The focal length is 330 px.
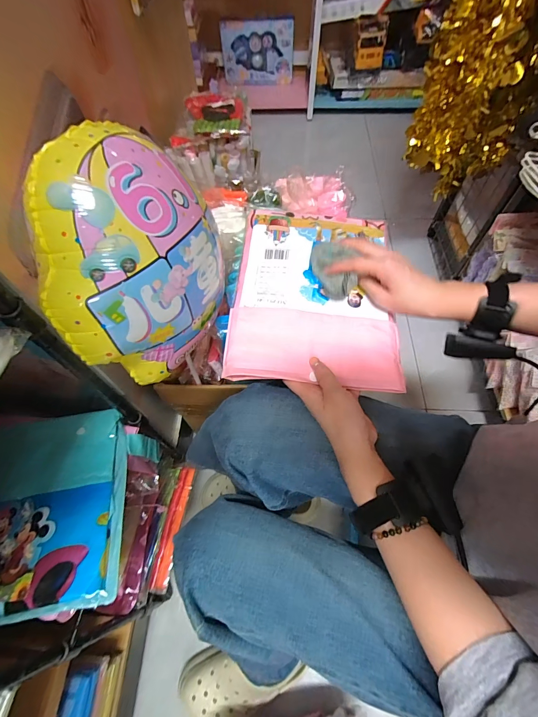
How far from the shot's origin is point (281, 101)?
2.106 m

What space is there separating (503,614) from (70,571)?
15.85 inches

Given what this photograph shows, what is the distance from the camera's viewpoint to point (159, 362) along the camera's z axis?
1.168 ft

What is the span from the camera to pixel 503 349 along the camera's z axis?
385 mm

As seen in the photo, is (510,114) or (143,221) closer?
(143,221)

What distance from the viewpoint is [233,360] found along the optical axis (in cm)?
37.2

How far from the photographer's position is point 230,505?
38.3cm

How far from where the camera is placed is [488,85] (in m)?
0.662

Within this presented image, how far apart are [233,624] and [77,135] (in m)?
0.471

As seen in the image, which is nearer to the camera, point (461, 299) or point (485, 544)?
point (485, 544)

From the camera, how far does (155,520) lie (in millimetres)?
598

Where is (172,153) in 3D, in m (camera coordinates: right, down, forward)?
(-0.189, -0.401, 0.638)

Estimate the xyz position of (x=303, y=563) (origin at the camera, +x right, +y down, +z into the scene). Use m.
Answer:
(0.035, 0.208, 0.330)

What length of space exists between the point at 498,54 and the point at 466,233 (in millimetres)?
494

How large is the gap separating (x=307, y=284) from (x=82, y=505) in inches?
15.18

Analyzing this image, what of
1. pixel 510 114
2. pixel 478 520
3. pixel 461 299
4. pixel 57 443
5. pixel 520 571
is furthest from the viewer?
pixel 510 114

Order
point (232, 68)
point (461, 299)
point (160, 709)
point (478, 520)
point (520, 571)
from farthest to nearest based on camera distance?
point (232, 68)
point (160, 709)
point (461, 299)
point (478, 520)
point (520, 571)

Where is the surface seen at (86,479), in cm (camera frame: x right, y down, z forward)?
(-22.7, 15.1, 40.4)

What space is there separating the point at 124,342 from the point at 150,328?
26 mm

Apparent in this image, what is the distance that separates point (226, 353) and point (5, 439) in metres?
0.335

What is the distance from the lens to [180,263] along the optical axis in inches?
12.15

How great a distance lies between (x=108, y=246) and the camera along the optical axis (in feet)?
0.873

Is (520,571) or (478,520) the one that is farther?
(478,520)
